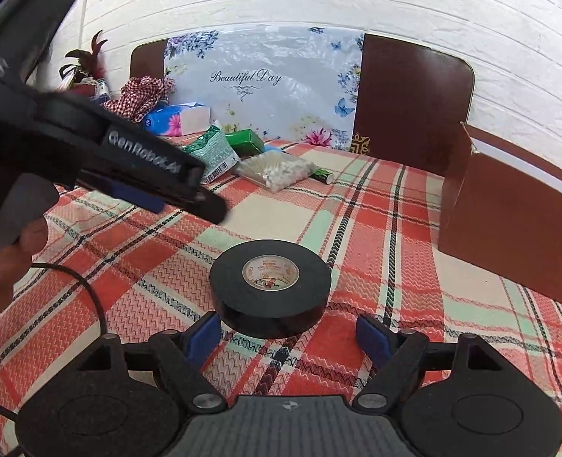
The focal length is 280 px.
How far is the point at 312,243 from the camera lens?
239mm

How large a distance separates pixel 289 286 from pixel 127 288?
0.115 m

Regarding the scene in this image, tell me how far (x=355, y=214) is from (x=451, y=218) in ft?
0.333

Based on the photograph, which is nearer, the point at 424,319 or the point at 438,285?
the point at 424,319

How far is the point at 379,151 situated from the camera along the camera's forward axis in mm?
502

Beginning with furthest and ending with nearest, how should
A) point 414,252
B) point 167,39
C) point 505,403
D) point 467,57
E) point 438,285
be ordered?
point 167,39 → point 467,57 → point 414,252 → point 438,285 → point 505,403

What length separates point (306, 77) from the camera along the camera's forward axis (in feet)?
1.619

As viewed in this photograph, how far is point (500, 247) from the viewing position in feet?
0.667

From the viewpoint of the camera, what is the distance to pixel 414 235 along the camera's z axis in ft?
0.872

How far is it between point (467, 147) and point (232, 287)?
0.777 ft

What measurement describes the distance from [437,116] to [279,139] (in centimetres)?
32.2

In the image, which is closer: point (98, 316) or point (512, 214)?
point (98, 316)

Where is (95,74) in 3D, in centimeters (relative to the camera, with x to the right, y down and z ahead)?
(-62.8, -53.3, 68.8)

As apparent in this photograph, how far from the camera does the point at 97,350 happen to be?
69 mm

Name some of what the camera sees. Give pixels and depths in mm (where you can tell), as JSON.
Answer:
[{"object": "black cable", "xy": [87, 288]}, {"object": "dark brown panel", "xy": [413, 102], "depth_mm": 437}, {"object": "small battery", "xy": [323, 175], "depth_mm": 363}, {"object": "blue tissue pack", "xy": [178, 119], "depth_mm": 536}, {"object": "plaid tablecloth", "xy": [136, 258], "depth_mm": 201}]

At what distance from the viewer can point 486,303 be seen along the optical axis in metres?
0.181

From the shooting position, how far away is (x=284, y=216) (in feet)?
0.910

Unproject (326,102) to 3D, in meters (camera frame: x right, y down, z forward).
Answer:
(0.086, -0.246, 0.502)
